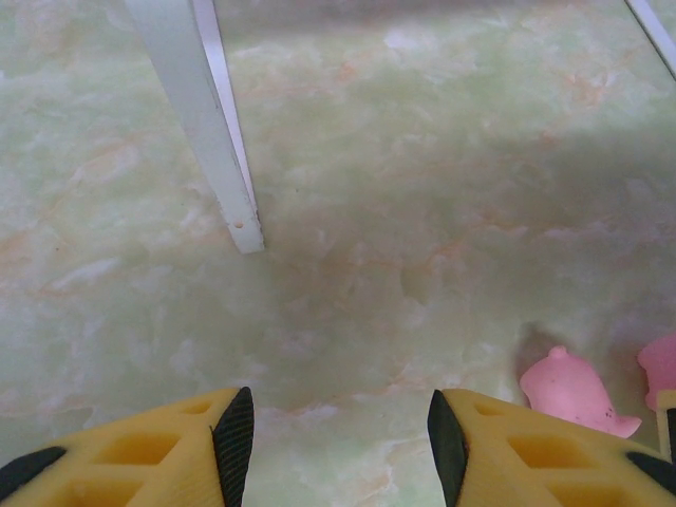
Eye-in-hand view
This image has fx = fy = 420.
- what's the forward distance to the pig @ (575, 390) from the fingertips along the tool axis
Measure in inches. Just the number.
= 2.0
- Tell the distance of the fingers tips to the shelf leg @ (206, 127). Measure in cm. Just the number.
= 7.7
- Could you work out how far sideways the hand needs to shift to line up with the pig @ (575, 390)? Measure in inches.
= right by 3.6
